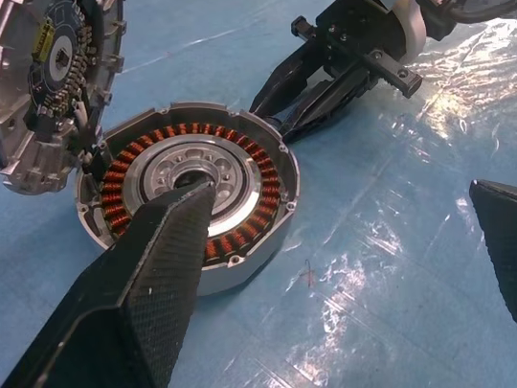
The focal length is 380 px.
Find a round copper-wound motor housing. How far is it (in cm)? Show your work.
Location: (150, 155)
Endpoints: (99, 142), (284, 233)
Size in pixels = sqrt((284 - 99)^2 + (233 - 142)^2) = 206 px
Actual size ≈ 9.1 cm
Depth = focal length * actual size / size in pixels = 380 * 9.1 / 206 = 16.8 cm
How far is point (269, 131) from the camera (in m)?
0.188
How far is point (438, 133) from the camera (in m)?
0.269
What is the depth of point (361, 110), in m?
0.272
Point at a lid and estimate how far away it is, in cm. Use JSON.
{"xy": [58, 24], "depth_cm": 11.7}
